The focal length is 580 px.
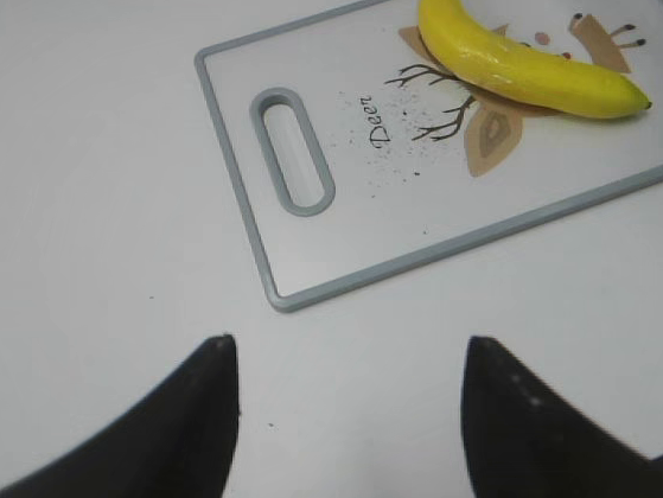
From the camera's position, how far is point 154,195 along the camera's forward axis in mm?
423

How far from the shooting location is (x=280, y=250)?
1.298ft

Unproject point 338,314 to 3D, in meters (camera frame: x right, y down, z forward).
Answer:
(0.005, 0.043, 0.381)

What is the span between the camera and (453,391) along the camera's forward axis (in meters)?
0.359

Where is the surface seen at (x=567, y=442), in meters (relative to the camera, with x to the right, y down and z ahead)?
(0.032, 0.026, 0.080)

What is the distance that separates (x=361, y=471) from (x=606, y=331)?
0.175m

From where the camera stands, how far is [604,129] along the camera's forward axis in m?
0.415

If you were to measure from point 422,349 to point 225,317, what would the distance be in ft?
0.424

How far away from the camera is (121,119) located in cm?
45.0

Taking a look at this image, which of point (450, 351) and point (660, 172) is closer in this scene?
point (450, 351)

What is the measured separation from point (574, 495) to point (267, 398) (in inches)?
12.16

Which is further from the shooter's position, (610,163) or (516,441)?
(610,163)

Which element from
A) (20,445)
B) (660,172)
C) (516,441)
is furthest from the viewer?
(660,172)

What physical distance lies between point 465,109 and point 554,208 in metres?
0.097

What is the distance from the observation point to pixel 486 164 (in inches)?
16.14

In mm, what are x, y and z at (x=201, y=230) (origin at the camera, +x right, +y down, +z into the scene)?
(-92, -13, 410)

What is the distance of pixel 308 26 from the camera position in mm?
466

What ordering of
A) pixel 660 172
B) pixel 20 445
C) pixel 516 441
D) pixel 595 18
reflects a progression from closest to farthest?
pixel 516 441 < pixel 20 445 < pixel 660 172 < pixel 595 18

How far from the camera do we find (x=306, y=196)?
1.351 ft

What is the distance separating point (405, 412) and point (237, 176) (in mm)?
198

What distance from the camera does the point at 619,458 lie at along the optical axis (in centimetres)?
7.7

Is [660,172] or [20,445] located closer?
[20,445]

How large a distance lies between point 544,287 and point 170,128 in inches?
11.58
